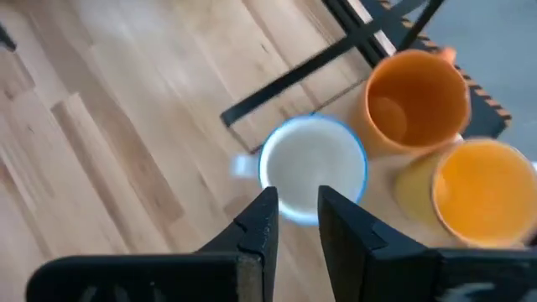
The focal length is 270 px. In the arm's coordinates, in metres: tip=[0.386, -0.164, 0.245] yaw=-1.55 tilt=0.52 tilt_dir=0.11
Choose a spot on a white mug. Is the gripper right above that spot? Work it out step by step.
White mug: at (312, 168)
Where the gripper would land: (293, 197)
Gap right in the image ≈ 0.018 m
Gap up in the image ≈ 0.025 m
Image right, in the arm's axes = (cos(yaw), sin(yaw)) = (cos(-1.55), sin(-1.55)) = (0.021, -1.000)
Image up, in the arm's axes = (-sin(yaw), cos(yaw)) = (1.000, 0.021)
Move = gap right * image right + gap up * image up = 0.018 * (0.021, -1.000) + 0.025 * (1.000, 0.021) = (0.025, -0.017) m
Goal = tip + move = (0.386, -0.164) + (0.025, -0.017) = (0.411, -0.181) m
Distance to move = sqrt(0.025^2 + (-0.017)^2) = 0.030 m
Lined up (within 0.02 m)? 0.030 >= 0.02, so no
